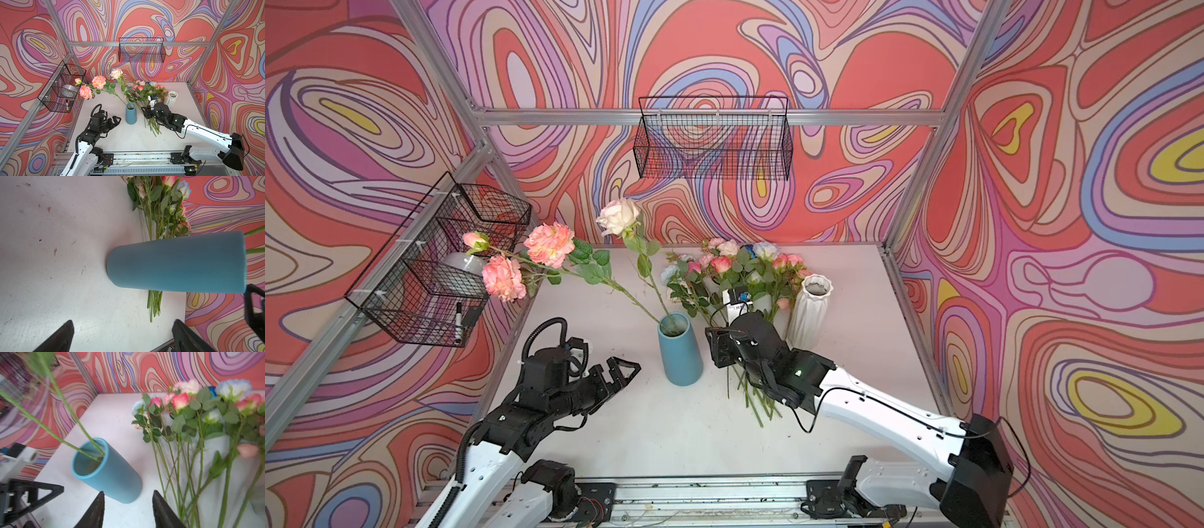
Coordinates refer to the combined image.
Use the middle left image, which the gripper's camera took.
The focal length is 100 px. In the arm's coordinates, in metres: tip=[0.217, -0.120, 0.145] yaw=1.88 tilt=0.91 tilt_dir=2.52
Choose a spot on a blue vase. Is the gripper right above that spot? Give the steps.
Blue vase: at (176, 263)
Where the gripper would land: (69, 298)
Error right in the image ≈ 0.081 m
Error up in the image ≈ 0.056 m
Image right, in the arm's axes = (cos(yaw), sin(yaw)) = (cos(1.88), sin(1.88)) = (-0.304, 0.953)
Image up, in the arm's axes = (-sin(yaw), cos(yaw)) = (-0.953, -0.304)
Move = error right * image right + error up * image up = 0.081 * (-0.304, 0.953) + 0.056 * (-0.953, -0.304) = (-0.078, 0.060) m
Goal = tip + move = (0.217, -0.120) + (-0.078, 0.060) = (0.139, -0.060) m
Length of the move = sqrt((-0.078)^2 + 0.060^2) = 0.098 m
Lined up (within 0.02 m)? 0.098 >= 0.02, so no
